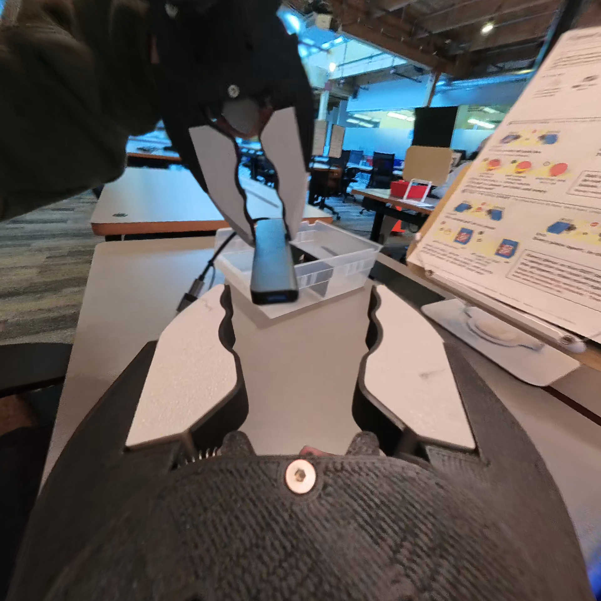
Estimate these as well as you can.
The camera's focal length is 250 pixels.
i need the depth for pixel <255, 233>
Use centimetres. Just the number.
22
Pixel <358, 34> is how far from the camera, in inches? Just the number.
191
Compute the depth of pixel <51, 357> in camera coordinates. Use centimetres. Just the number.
34
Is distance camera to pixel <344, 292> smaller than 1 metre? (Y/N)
Y
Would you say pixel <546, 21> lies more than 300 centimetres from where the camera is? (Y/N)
Y
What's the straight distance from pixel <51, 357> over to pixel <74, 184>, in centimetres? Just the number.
24
